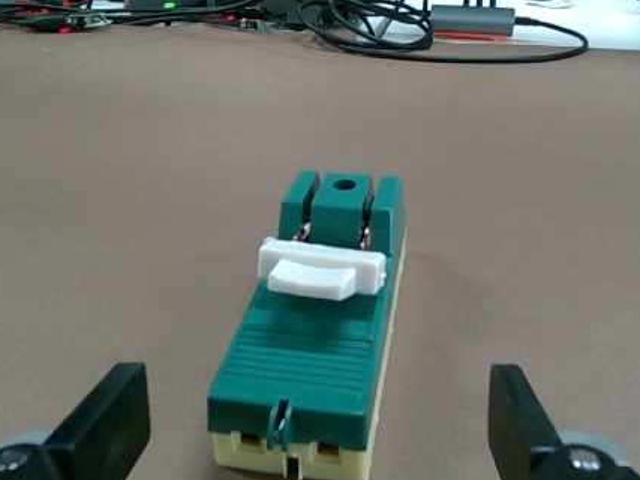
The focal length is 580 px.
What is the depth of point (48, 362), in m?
0.201
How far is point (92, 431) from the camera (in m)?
0.120
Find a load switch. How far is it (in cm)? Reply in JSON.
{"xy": [311, 329], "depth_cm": 17.3}
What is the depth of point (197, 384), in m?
0.193
